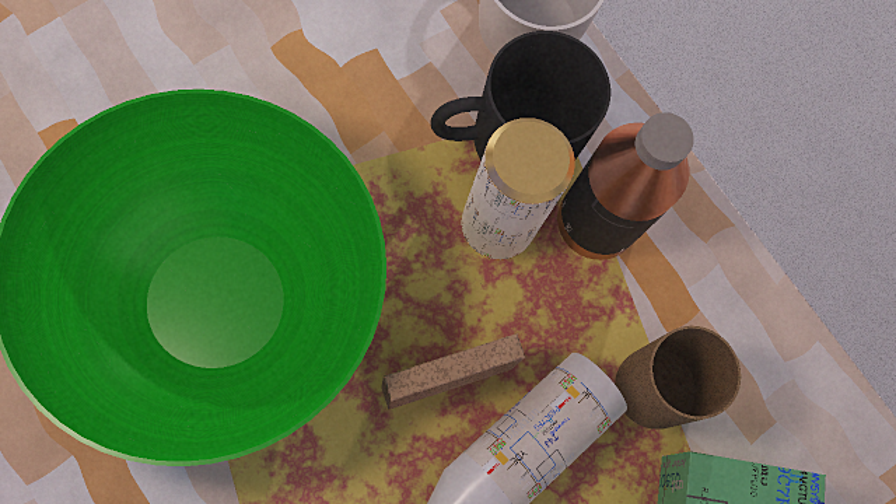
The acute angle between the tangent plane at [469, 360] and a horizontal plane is 0°.
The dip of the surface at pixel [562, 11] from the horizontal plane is 1°.
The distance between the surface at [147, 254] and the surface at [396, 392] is 0.20 metres.
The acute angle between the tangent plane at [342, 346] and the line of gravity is 33°.
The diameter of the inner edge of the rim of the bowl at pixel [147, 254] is 0.22 metres.
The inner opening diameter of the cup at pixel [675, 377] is 0.05 metres.
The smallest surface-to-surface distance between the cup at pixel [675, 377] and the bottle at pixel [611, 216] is 0.07 metres.
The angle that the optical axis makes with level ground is 74°.
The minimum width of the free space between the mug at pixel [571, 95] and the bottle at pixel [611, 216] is 0.01 metres.
